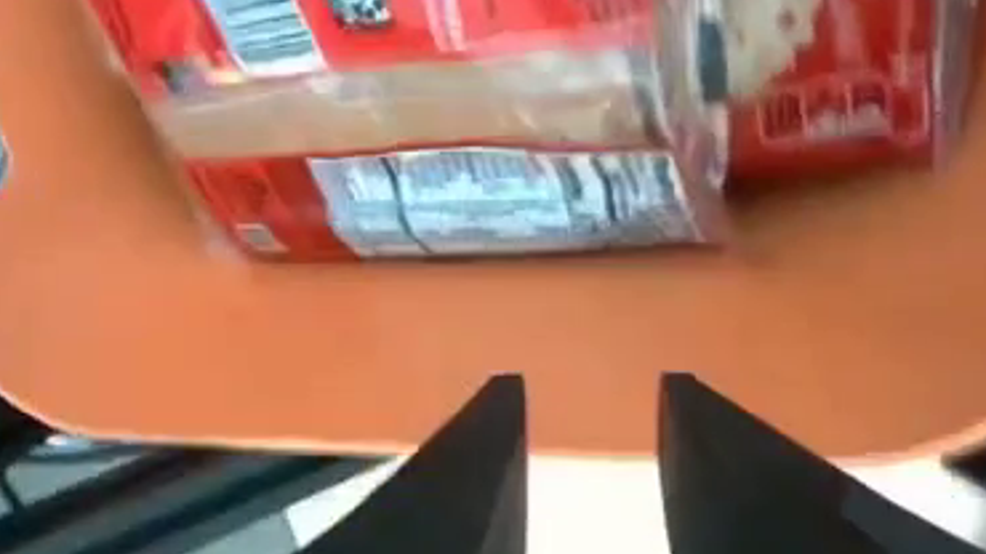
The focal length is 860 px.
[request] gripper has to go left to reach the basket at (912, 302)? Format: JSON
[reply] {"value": false}
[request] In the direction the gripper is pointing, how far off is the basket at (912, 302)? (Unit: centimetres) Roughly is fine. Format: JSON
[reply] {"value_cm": 6}
